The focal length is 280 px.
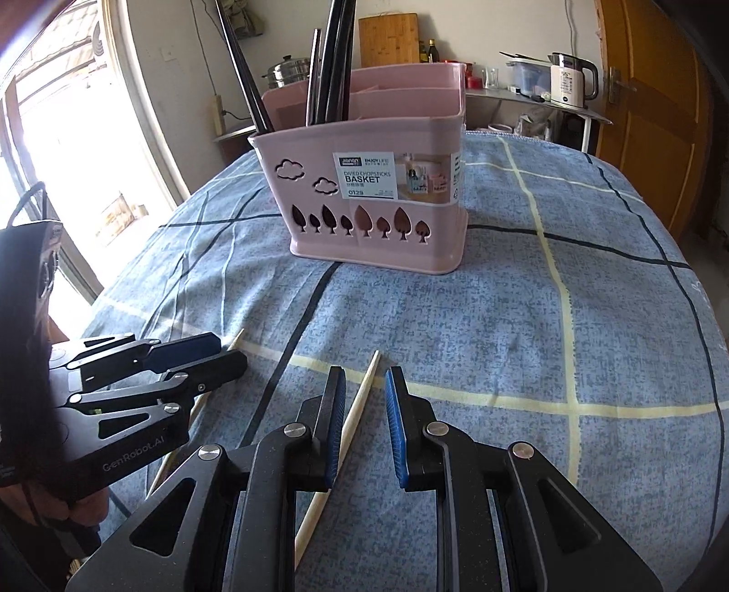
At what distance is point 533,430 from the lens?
4.25 inches

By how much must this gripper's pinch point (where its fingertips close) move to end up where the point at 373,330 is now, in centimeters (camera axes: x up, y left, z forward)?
(2.2, -0.5, 3.8)

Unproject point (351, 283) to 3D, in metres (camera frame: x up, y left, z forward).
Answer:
(0.015, 0.008, 0.195)

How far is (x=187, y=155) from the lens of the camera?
1.007m

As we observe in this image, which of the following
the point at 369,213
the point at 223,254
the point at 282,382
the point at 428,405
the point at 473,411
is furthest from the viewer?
the point at 223,254

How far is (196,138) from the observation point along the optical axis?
1.010 m

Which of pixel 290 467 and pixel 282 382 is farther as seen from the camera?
pixel 282 382

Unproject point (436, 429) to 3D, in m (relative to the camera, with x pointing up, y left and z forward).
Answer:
(-0.038, -0.022, 0.077)

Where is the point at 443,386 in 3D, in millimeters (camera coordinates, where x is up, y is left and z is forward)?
(-41, -41, 136)

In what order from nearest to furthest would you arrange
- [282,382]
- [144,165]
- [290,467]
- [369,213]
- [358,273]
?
[290,467] < [282,382] < [369,213] < [358,273] < [144,165]

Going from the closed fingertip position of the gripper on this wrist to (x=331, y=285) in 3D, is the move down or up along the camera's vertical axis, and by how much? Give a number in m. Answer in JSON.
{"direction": "up", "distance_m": 0.051}

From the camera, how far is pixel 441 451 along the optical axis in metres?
0.070

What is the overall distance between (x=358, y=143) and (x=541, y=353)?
15.7 cm

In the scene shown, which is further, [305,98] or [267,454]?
[305,98]

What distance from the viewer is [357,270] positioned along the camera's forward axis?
0.204m

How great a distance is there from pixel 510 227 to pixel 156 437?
0.897 ft

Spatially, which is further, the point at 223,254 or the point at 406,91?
the point at 223,254

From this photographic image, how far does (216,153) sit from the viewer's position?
3.792 ft

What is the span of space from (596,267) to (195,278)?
1.153 ft

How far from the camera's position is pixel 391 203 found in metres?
0.167

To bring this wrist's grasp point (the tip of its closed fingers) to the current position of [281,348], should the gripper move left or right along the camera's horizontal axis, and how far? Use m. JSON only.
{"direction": "left", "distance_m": 0.052}

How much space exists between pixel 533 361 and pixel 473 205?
0.549 ft

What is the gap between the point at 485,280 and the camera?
0.175 m

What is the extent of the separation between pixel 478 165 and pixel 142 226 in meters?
3.510

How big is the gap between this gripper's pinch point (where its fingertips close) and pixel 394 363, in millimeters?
27

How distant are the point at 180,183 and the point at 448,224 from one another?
4.596 feet

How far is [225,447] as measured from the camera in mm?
129
